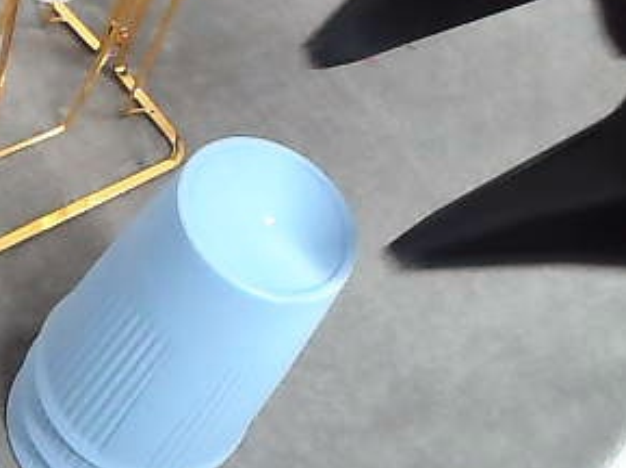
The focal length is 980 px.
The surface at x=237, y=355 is 11.9 cm above the tabletop.
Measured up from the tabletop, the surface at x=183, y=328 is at 12.2 cm.
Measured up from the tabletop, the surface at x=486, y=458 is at 0.0 cm.
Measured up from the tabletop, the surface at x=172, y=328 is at 11.9 cm.
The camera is 35.1 cm above the tabletop.
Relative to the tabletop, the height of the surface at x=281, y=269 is 14.7 cm.
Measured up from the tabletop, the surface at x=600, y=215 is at 21.7 cm.
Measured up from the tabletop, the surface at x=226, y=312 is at 13.5 cm.
